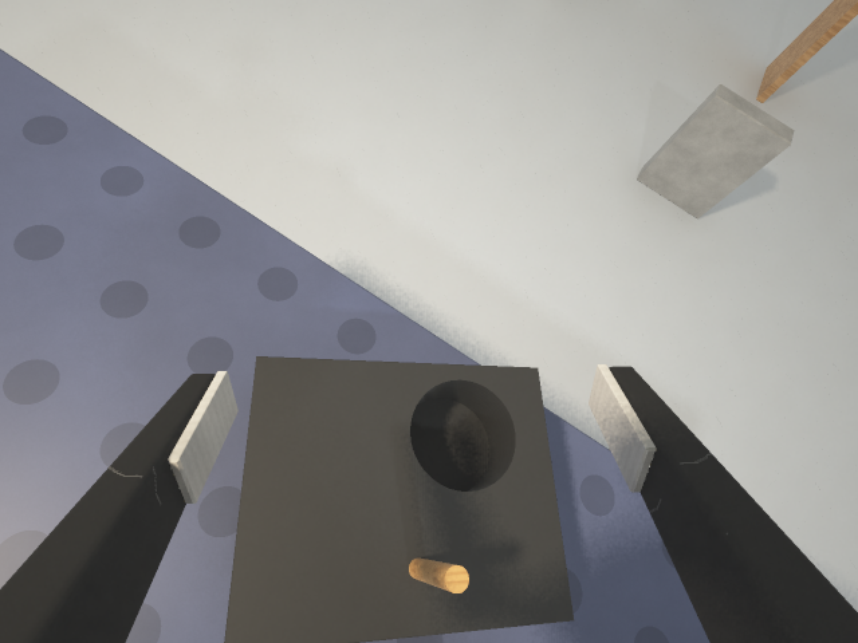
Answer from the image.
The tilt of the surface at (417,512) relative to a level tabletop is 0 deg.
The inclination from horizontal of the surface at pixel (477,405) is 89 deg.
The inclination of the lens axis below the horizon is 62 deg.
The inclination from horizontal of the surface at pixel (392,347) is 0 deg.
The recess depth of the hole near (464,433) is 0.04 m.
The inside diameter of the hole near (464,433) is 0.05 m.
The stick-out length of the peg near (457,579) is 0.06 m.
